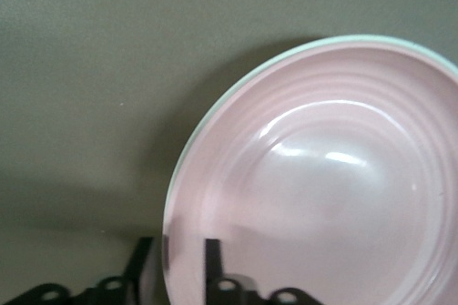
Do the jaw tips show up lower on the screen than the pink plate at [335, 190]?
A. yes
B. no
A
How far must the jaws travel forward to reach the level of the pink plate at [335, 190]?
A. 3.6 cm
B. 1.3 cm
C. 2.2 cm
A
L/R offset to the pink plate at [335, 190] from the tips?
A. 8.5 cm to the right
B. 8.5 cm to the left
A
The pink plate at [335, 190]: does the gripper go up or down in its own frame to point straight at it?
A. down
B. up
B
